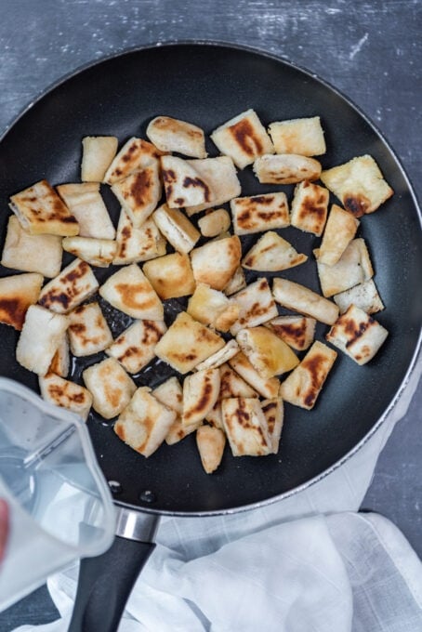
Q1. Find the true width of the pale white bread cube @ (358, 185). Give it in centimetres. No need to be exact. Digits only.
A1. 4

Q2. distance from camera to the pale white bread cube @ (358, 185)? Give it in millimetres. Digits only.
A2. 803

